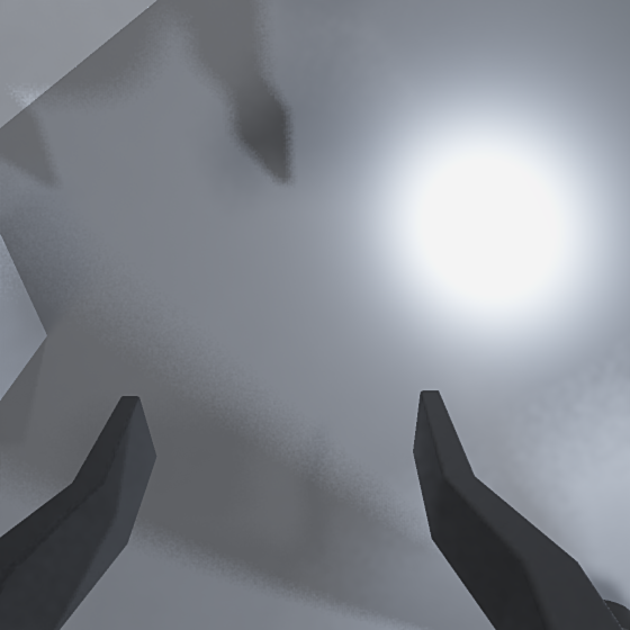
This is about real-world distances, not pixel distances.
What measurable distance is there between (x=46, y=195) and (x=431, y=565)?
0.30m

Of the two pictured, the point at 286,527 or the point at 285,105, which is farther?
the point at 286,527

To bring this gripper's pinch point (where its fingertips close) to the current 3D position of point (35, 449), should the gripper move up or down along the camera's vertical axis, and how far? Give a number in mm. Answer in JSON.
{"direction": "down", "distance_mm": 41}

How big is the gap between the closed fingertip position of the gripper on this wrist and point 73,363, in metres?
0.14

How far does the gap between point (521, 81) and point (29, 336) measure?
0.20 m

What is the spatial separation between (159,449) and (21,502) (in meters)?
0.10

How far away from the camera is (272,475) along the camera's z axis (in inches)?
10.55

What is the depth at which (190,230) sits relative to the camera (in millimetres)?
186

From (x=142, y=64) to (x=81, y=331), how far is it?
0.369 ft

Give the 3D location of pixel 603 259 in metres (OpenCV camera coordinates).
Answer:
(0.110, -0.021, 0.191)

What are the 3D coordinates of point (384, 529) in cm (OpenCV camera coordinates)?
(4.1, 12.6, 29.6)

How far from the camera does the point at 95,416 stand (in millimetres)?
243

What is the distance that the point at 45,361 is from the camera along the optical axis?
0.22 m

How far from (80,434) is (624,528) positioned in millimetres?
308

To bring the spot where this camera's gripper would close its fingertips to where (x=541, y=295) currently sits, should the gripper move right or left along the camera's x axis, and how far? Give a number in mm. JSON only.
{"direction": "right", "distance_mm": 99}

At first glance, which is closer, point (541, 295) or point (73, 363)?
point (541, 295)

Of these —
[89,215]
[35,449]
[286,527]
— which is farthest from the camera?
[286,527]

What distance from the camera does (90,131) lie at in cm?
16.5

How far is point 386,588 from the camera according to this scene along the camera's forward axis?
33.6 cm

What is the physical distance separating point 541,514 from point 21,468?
0.29 m

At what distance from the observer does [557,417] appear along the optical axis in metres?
0.24

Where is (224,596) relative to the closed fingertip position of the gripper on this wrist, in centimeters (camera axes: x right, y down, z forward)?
(-5.4, 16.5, 21.9)

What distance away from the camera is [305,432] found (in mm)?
248

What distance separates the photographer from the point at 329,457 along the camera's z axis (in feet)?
0.85

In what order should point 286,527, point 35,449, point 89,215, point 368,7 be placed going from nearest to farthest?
point 368,7 < point 89,215 < point 35,449 < point 286,527

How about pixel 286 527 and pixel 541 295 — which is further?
pixel 286 527

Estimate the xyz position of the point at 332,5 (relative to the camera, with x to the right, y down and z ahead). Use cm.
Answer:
(0.5, -8.9, 14.4)
